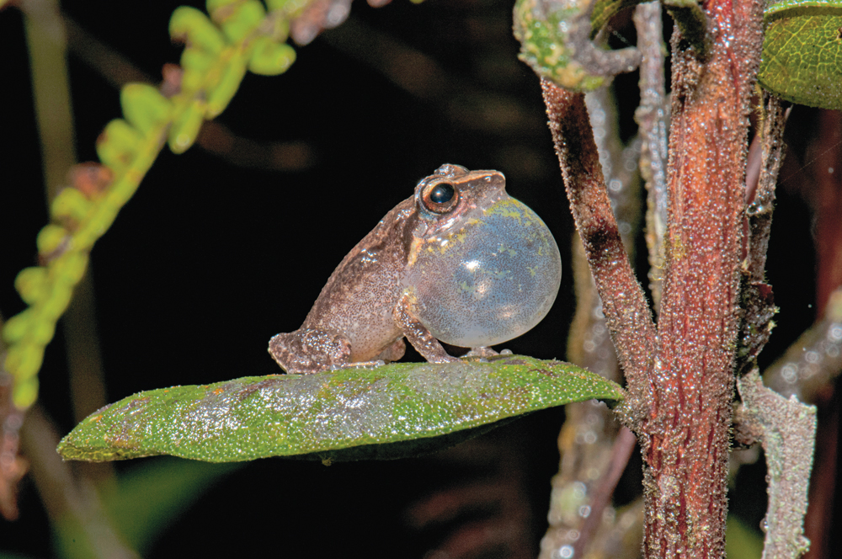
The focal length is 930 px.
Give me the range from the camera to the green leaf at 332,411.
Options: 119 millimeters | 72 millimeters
72 millimeters

